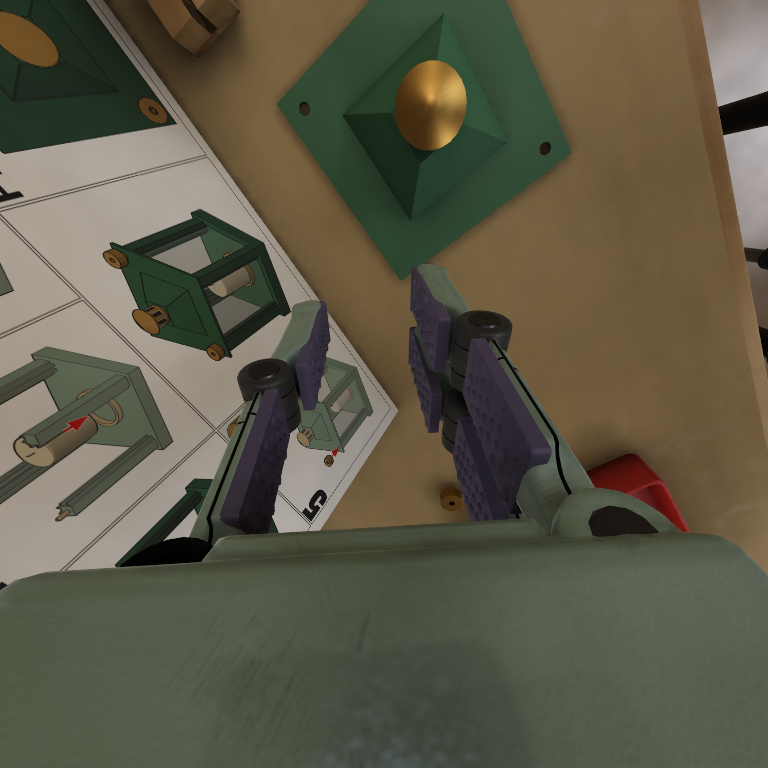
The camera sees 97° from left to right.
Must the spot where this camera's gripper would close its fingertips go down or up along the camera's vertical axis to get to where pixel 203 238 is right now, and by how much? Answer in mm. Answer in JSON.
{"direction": "up", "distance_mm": 85}

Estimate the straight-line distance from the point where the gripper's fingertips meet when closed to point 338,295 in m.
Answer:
0.186

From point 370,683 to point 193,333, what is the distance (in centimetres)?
23.6

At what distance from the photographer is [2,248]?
0.166 meters

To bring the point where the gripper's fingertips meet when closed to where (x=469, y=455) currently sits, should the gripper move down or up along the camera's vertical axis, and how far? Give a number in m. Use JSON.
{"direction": "down", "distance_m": 0.036}

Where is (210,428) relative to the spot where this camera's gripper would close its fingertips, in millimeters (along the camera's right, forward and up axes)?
(-106, 89, -45)

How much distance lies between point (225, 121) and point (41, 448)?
0.243 meters

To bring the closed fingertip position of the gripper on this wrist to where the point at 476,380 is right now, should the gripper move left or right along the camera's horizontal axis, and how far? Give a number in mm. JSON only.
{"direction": "right", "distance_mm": 27}

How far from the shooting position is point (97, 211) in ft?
0.643

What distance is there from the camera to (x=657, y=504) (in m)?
0.384

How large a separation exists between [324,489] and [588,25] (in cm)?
36.1

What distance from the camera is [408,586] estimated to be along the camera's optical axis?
0.034m

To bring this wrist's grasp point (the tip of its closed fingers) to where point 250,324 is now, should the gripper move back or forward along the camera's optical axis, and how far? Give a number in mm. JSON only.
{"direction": "forward", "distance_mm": 120}

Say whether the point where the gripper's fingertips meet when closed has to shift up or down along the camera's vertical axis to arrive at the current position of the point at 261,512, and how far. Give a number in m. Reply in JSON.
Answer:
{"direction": "down", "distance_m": 0.043}

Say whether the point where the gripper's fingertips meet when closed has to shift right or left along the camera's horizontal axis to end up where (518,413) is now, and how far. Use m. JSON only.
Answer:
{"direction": "right", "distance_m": 0.030}

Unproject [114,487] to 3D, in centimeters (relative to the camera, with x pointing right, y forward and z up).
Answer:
(-14.3, 18.0, -5.5)

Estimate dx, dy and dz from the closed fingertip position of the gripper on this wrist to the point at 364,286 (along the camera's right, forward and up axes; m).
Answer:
(-0.012, 0.167, 0.068)

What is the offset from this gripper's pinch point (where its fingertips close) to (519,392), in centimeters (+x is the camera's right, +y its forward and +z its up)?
(3.2, -6.3, -1.8)

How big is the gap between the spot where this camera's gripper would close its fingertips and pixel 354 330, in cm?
19.0

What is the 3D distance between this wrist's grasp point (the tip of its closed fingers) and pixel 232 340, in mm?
149
